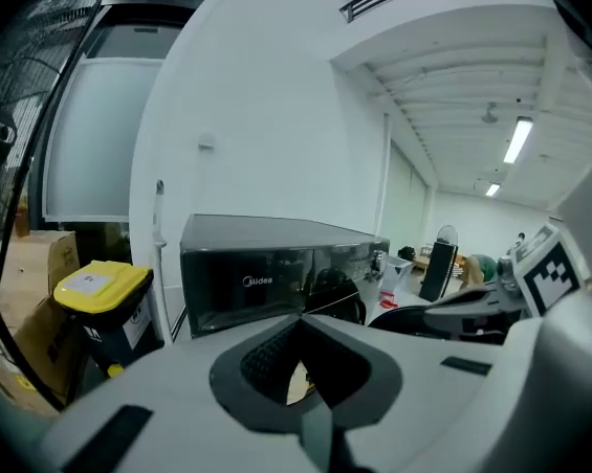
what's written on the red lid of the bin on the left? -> the bin's lid is actually yellow, and the writing on its label is too blurry to read.
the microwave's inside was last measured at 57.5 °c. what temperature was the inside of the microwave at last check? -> 57.5 °c
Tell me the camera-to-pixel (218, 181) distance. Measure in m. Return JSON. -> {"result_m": 0.8}
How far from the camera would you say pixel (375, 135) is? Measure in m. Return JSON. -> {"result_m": 1.6}
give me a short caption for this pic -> robot gripper facing a midea microwave
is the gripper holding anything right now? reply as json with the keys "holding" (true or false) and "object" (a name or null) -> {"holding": false, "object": null}
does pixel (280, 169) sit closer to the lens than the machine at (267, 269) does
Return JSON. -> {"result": false}
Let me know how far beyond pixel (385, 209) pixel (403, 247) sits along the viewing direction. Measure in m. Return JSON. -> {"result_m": 1.1}
